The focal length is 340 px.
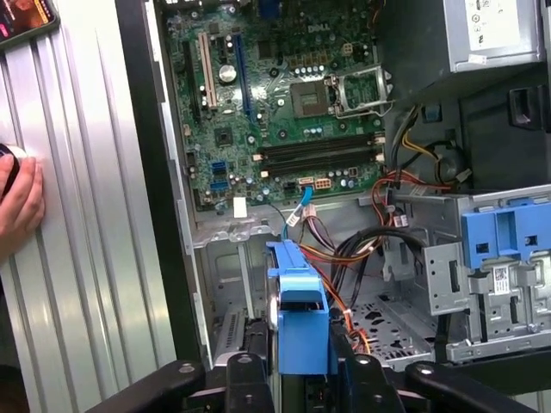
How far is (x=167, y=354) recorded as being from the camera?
45.8cm

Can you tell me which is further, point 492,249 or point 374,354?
point 374,354

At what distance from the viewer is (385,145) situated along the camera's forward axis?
436 mm

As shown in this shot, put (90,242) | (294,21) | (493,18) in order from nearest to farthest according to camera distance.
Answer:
(493,18) → (294,21) → (90,242)

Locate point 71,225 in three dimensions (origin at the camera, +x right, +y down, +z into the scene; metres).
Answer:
(-0.266, 0.020, 0.439)

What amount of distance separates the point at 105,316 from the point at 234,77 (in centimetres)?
35.2

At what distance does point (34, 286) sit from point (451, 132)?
58.4 cm

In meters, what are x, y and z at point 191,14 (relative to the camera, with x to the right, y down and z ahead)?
(-0.101, -0.237, 0.407)

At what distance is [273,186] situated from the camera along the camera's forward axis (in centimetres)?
42.8

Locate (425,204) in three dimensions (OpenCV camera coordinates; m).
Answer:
(0.155, -0.006, 0.350)

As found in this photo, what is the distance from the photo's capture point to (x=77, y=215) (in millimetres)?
438

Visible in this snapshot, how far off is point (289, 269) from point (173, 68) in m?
0.346

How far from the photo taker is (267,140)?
0.425 m

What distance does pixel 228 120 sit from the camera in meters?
0.421

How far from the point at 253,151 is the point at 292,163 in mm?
51

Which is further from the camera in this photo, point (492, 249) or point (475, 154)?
point (475, 154)

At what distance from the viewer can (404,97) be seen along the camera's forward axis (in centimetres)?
37.8

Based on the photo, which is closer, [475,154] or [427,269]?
[427,269]

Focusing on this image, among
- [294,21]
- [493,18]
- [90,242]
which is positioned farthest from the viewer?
[90,242]

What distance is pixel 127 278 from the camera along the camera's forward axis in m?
0.447

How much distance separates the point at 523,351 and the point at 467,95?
0.290m

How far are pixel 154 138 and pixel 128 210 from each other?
0.210 m

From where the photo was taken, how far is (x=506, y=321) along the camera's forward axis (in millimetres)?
302
